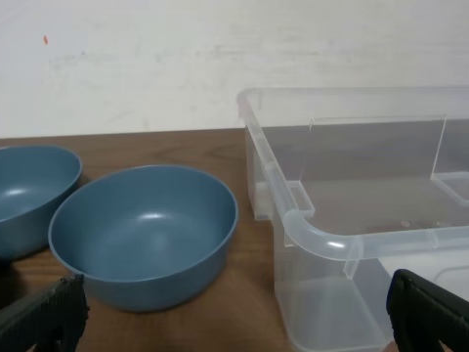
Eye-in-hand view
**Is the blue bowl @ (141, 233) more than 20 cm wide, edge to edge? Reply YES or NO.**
NO

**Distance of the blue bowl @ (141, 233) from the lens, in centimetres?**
Its depth is about 34.5 cm.

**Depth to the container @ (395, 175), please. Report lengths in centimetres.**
44.4 cm.

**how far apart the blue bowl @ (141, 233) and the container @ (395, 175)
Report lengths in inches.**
Close to 13.7 in.

